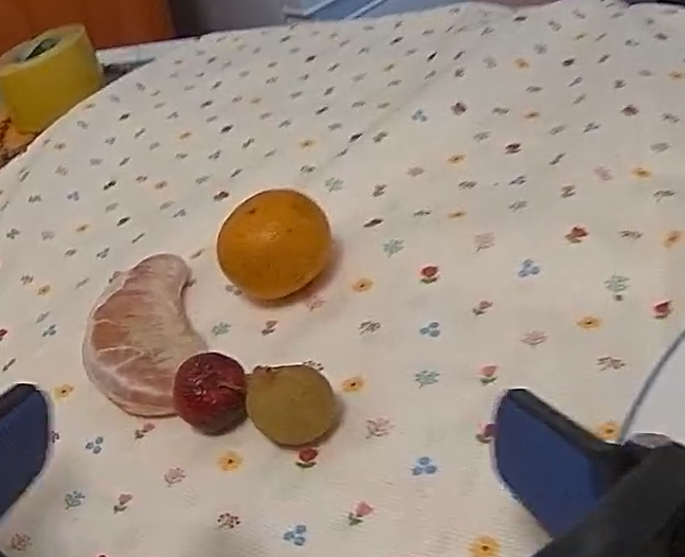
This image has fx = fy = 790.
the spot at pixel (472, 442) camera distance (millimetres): 231
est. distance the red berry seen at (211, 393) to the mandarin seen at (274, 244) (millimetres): 65
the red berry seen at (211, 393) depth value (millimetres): 253
